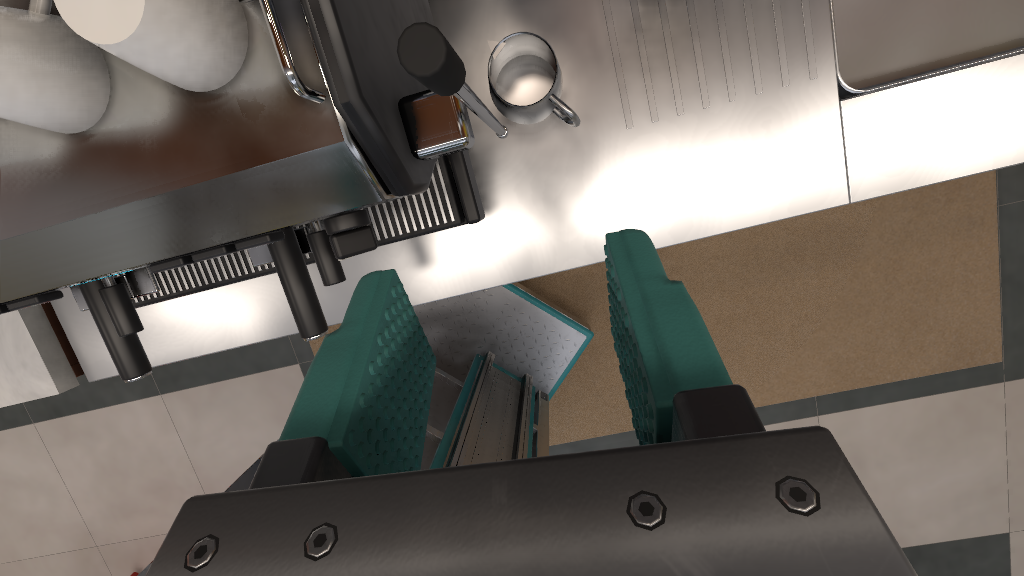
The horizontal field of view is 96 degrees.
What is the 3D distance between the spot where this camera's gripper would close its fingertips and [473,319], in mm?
1354

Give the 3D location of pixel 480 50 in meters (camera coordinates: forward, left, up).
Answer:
(0.550, 0.037, 0.282)

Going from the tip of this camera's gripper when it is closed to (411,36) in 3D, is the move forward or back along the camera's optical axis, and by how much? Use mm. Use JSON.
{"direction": "forward", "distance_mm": 27}

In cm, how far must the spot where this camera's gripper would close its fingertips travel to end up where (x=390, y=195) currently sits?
19.6

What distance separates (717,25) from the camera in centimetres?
52.6

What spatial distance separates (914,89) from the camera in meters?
0.525

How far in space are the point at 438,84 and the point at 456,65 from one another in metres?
0.010

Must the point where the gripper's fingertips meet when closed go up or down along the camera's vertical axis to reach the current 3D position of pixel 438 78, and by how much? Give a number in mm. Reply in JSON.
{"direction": "up", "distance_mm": 80}

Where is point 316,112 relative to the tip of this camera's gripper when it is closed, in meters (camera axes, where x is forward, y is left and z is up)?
(0.123, 0.107, 0.100)

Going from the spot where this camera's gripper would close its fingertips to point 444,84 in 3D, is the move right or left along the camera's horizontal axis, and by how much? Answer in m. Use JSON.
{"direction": "left", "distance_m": 0.026}

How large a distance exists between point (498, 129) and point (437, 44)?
0.232 m

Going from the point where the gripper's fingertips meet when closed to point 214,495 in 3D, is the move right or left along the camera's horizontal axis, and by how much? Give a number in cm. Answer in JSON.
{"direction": "left", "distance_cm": 4.6}

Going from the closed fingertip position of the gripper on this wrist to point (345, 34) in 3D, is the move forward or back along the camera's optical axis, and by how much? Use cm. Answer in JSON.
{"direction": "forward", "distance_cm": 10.5}

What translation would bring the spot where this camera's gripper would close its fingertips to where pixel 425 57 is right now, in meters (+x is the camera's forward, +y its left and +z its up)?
(0.028, 0.029, 0.083)

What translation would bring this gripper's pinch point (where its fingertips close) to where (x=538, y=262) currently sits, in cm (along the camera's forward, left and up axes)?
(47.2, -3.5, 3.8)

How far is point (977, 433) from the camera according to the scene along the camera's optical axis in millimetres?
1586

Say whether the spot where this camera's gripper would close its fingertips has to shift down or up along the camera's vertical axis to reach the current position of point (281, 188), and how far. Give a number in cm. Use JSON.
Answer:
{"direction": "up", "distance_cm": 6.4}

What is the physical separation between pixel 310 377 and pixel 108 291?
16.02 inches

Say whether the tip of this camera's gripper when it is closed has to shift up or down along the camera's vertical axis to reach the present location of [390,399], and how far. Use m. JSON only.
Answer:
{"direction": "down", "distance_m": 0.021}

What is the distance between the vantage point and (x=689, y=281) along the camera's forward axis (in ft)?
5.042
